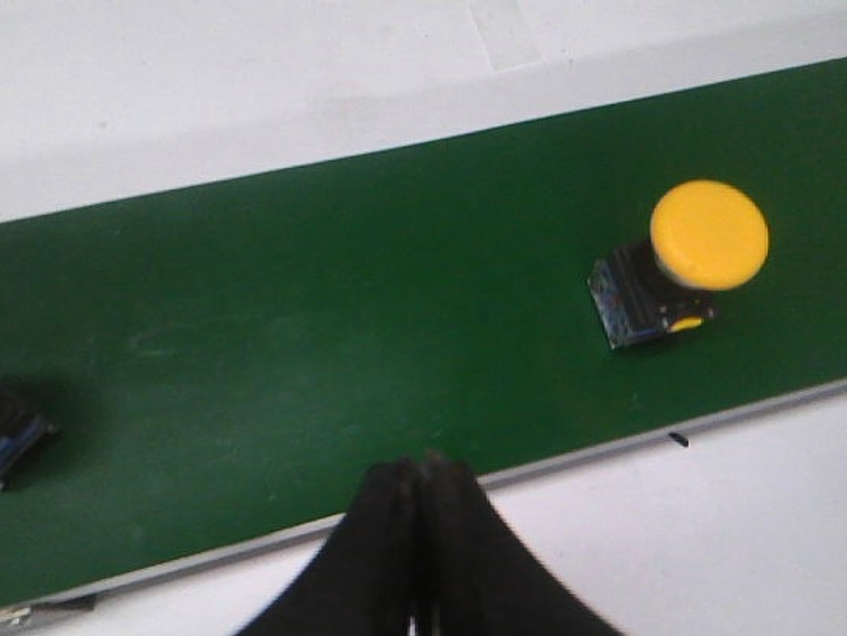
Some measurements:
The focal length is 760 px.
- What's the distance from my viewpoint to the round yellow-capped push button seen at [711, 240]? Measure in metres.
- 0.249 m
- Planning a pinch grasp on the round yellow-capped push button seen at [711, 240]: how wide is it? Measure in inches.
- 1.5 in
